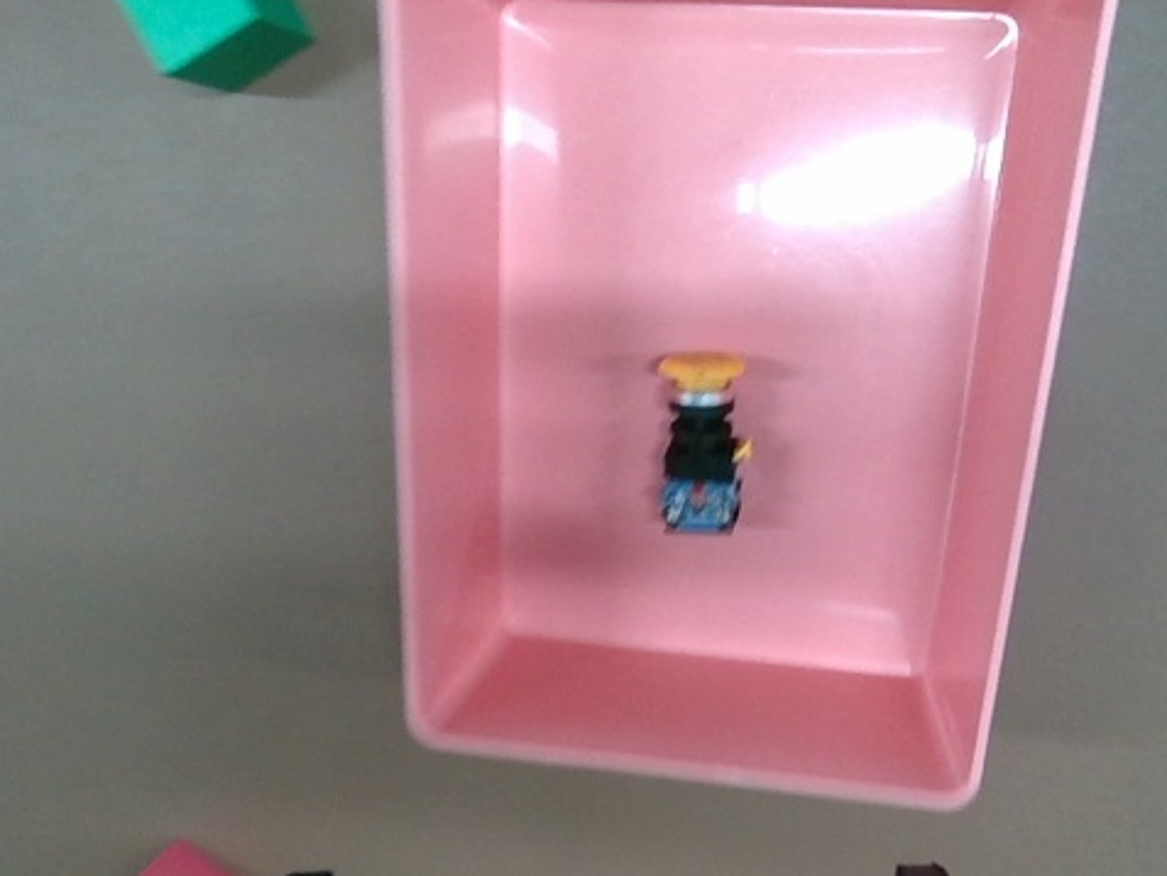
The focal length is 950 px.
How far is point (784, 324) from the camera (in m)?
0.43
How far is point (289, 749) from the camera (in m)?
0.55
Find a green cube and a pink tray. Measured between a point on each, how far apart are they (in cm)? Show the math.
Green cube: pixel (216, 15), depth ≈ 37.5 cm
Pink tray: pixel (798, 157), depth ≈ 40.8 cm
Difference across the image ≈ 24.1 cm
Depth difference = 40.8 − 37.5 = 3.3 cm
Straight-line distance = √(difference across the image² + depth difference²) = √(24.1² + 3.3²) = 24.3 cm
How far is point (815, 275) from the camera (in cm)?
42.3
